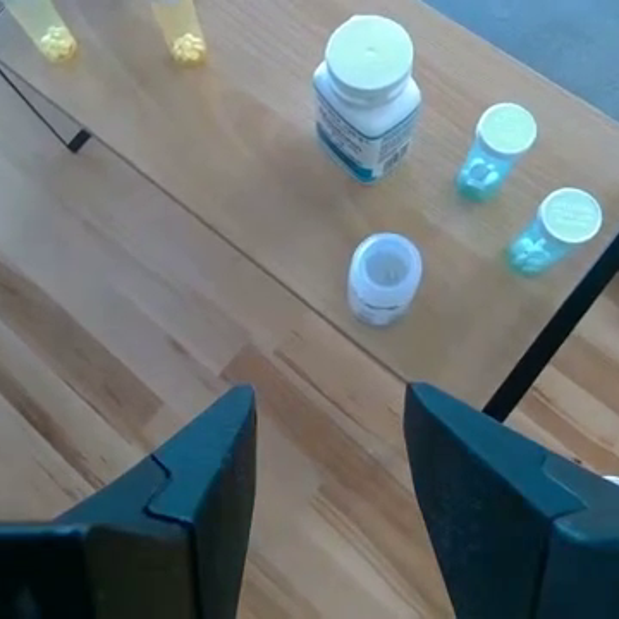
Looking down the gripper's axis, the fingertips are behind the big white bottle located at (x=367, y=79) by 6.8 inches.
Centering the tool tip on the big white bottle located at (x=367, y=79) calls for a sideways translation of 1.0 inches right.
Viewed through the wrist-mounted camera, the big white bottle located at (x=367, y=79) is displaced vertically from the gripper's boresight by 2.6 inches up.
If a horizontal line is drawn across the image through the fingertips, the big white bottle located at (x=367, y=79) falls above it.
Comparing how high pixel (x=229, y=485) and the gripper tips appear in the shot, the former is lower.
